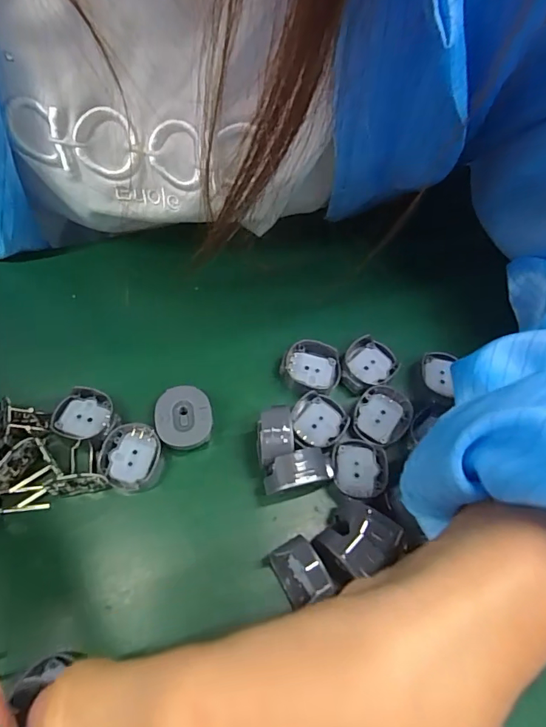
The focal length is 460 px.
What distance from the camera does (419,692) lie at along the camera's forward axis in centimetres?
8.3

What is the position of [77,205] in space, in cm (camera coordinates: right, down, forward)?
(-9.6, -7.8, 22.3)

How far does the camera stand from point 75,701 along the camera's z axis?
0.092 meters

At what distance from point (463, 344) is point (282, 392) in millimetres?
91

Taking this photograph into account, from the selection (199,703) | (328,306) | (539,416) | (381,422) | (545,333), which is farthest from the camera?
(328,306)

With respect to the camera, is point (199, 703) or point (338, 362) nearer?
point (199, 703)

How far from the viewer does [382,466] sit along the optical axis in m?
0.206

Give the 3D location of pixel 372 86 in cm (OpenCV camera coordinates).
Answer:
(3.5, -9.7, 16.2)

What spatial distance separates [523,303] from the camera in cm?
20.9

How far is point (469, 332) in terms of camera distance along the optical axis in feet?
0.740

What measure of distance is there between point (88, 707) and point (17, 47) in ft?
0.671

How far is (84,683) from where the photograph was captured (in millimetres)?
94

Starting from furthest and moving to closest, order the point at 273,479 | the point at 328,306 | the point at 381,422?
the point at 328,306 > the point at 381,422 > the point at 273,479

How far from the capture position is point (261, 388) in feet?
0.750

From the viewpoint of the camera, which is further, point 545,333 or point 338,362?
point 338,362

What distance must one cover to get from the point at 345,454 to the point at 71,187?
0.581ft

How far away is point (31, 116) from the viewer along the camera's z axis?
18.7cm

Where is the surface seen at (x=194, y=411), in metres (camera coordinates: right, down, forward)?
(-0.035, 0.021, 0.205)

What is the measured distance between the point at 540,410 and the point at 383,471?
10.0 centimetres

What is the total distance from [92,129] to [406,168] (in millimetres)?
135

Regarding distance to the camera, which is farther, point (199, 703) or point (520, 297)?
point (520, 297)

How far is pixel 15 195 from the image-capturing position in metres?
0.210

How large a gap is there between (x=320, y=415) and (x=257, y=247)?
0.332ft
